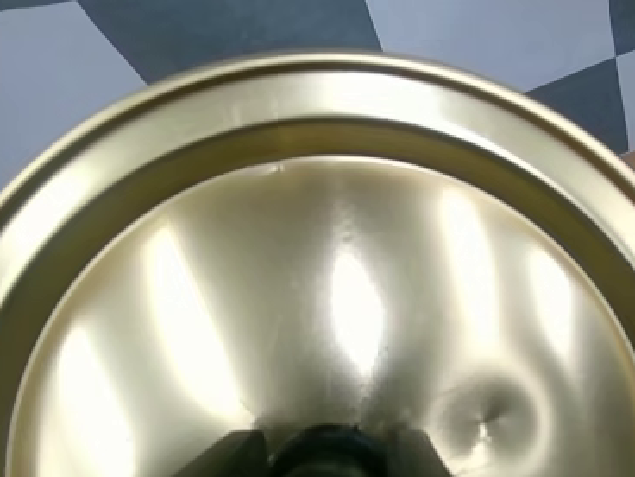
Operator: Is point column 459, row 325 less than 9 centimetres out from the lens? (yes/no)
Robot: no
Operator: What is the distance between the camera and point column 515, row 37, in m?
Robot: 0.451 metres
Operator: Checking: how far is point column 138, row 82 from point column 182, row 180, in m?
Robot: 0.330 metres
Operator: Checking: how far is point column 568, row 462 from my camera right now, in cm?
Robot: 13.9 centimetres
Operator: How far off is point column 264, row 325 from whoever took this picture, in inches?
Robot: 6.0 inches
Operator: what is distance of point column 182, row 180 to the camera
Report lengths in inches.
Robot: 6.2 inches
